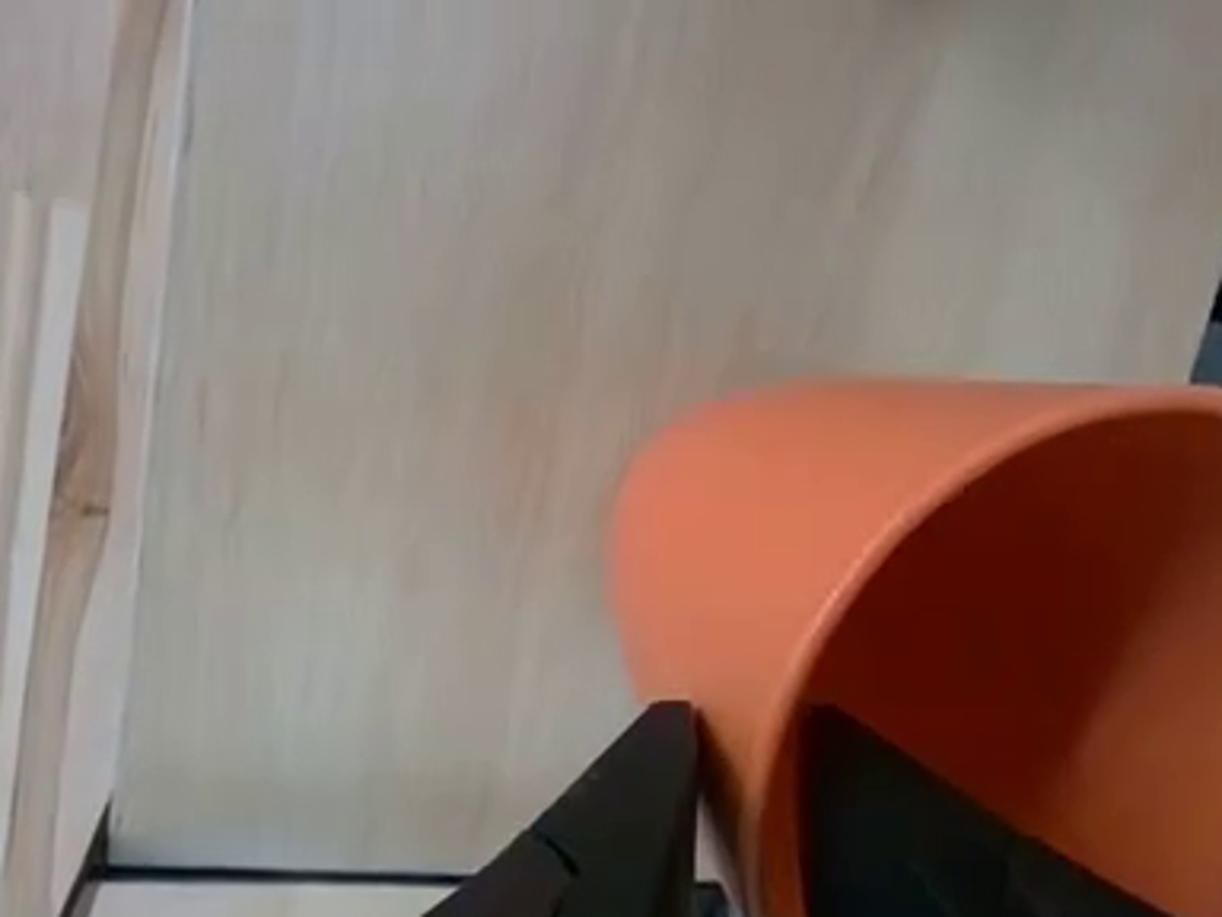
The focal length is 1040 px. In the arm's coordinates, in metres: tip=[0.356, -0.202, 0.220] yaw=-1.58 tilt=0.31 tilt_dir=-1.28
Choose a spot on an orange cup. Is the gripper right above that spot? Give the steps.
Orange cup: at (1039, 682)
Where the gripper would land: (655, 641)
Error right in the image ≈ 0.055 m
Error up in the image ≈ -0.008 m
Image right, in the arm's axes = (cos(yaw), sin(yaw)) = (cos(-1.58), sin(-1.58)) = (-0.009, -1.000)
Image up, in the arm's axes = (-sin(yaw), cos(yaw)) = (1.000, -0.009)
Move = error right * image right + error up * image up = 0.055 * (-0.009, -1.000) + (-0.008) * (1.000, -0.009) = (-0.008, -0.055) m
Target = tip + move = (0.356, -0.202) + (-0.008, -0.055) = (0.348, -0.257) m
Length of the move = sqrt((-0.008)^2 + (-0.055)^2) = 0.056 m
Lined up (within 0.02 m)? 0.056 >= 0.02, so no
